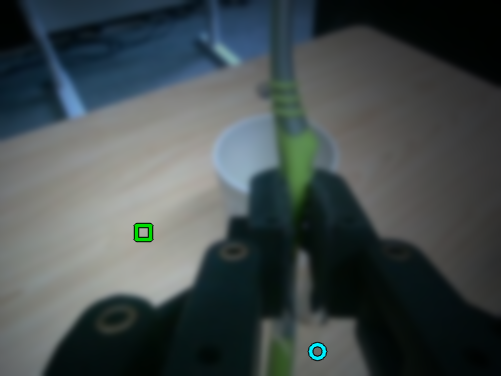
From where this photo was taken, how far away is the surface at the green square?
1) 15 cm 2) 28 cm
2
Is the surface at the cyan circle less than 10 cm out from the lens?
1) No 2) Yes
1
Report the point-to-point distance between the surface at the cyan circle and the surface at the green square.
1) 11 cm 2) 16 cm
2
